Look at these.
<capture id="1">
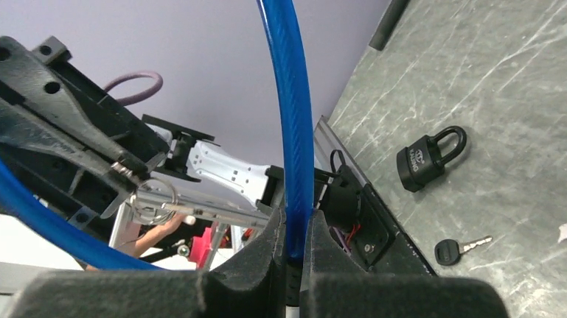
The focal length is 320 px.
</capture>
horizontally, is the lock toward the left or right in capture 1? right
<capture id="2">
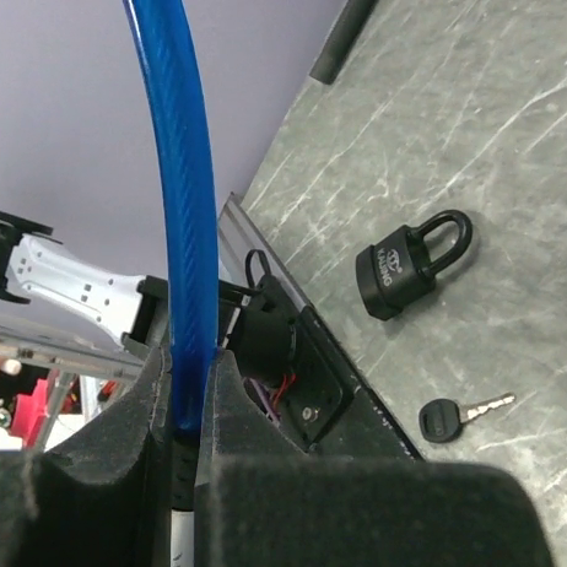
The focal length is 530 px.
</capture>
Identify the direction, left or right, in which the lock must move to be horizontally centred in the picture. left
